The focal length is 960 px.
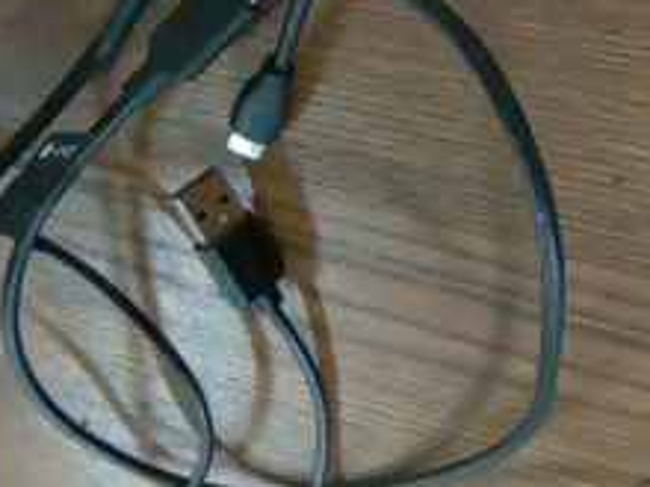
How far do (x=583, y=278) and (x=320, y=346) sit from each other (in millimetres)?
72

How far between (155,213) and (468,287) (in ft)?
0.263

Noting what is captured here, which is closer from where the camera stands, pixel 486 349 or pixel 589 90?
pixel 589 90

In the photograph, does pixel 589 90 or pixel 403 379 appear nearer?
pixel 589 90

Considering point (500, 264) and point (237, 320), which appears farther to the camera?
point (237, 320)

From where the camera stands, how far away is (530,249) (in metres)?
0.196

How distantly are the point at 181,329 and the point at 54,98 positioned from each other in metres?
0.065

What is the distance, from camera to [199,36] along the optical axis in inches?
7.93

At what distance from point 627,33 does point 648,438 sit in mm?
92

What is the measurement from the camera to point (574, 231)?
0.189 m

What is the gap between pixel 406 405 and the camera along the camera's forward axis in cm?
23.4

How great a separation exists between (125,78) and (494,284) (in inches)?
3.73

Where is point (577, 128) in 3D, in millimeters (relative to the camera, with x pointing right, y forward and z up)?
(48, 178, 22)

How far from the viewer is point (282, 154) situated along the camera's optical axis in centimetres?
21.6

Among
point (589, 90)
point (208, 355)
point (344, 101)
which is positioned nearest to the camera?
point (589, 90)

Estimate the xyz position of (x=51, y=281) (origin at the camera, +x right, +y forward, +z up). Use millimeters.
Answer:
(-70, 273, -10)

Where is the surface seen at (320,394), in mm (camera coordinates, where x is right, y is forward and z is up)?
(0, 241, -37)

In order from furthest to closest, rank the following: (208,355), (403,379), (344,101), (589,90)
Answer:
1. (208,355)
2. (403,379)
3. (344,101)
4. (589,90)

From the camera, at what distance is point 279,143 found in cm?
21.5

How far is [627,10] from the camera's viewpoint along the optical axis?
16.3 cm

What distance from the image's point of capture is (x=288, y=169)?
0.217m

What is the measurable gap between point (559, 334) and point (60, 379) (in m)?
0.155

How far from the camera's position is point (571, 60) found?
0.172 metres
